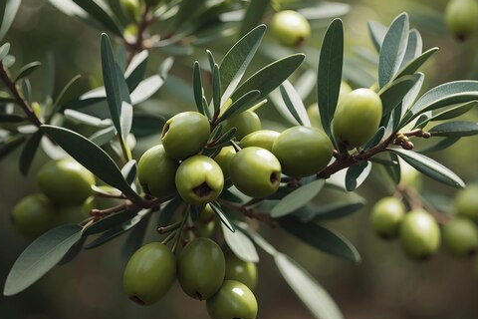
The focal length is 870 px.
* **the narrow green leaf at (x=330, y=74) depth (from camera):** 12.5 inches.
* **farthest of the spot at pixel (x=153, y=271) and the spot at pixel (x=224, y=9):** The spot at pixel (x=224, y=9).
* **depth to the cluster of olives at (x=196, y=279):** 12.0 inches.
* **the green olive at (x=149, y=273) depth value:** 11.9 inches.
